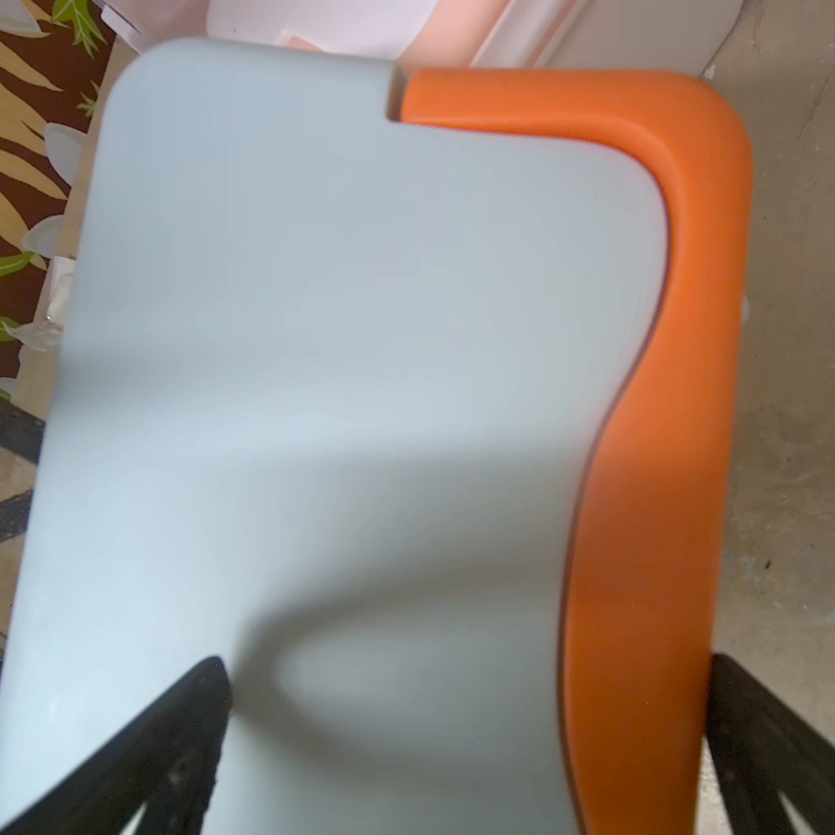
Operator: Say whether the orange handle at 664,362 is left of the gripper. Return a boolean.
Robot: False
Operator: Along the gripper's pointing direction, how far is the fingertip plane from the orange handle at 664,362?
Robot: Roughly 1.9 cm ahead of the tips.
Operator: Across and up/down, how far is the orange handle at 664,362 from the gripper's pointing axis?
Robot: Move 3.7 cm right and 5.8 cm up.
